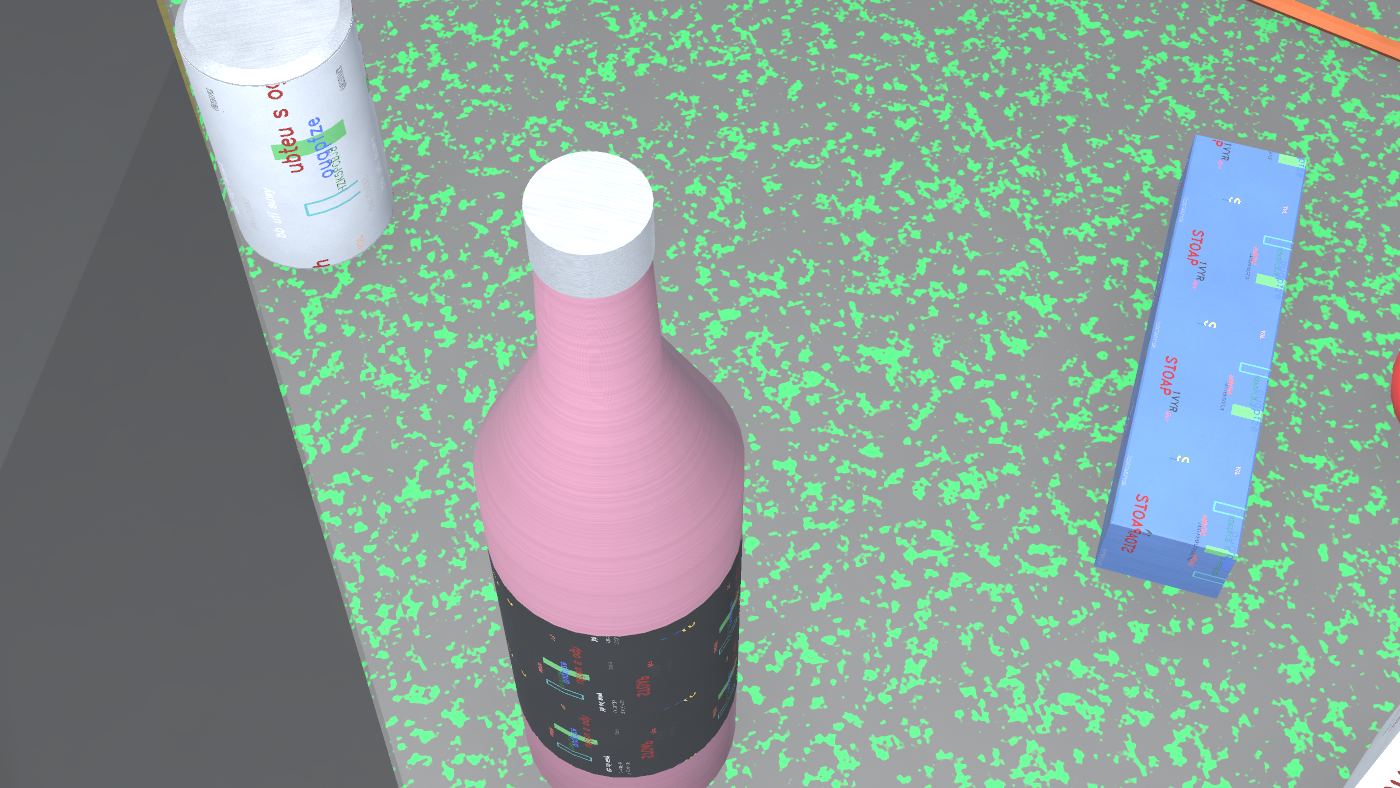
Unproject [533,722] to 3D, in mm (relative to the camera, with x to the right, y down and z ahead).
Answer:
(-55, 109, 635)

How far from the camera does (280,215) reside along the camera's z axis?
762 mm

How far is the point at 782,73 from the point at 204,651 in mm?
933

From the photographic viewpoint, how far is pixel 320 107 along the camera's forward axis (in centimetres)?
71.8

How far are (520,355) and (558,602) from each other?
0.842ft

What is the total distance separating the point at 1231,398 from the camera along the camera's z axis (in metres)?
0.721

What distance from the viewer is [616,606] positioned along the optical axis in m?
0.527

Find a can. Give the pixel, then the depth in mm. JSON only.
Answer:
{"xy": [290, 124], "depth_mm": 717}

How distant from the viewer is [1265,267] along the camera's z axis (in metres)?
0.753

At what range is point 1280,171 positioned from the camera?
30.68 inches

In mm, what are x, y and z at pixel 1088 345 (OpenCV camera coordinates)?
(158, -20, 777)

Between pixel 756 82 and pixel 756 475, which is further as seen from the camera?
pixel 756 82

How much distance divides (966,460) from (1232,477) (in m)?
0.102

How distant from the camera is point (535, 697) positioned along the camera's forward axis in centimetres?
60.8

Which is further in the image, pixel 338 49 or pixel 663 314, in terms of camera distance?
pixel 663 314

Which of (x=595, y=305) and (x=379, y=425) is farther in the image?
(x=379, y=425)

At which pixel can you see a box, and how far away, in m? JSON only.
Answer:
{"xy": [1204, 370], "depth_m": 0.727}

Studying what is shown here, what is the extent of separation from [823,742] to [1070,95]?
1.076 feet

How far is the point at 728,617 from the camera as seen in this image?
58.0 centimetres
